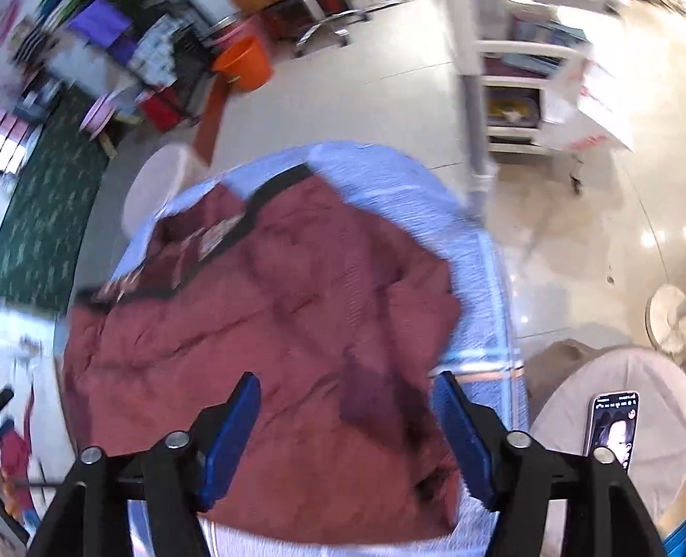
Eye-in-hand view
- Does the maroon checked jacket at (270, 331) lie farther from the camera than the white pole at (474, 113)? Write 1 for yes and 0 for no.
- 1
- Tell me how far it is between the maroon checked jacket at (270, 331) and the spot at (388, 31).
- 71.8 inches
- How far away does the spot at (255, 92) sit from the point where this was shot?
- 62.4 inches
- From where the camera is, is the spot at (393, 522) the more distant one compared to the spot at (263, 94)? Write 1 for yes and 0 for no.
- 0
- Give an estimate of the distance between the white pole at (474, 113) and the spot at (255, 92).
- 72.2 inches
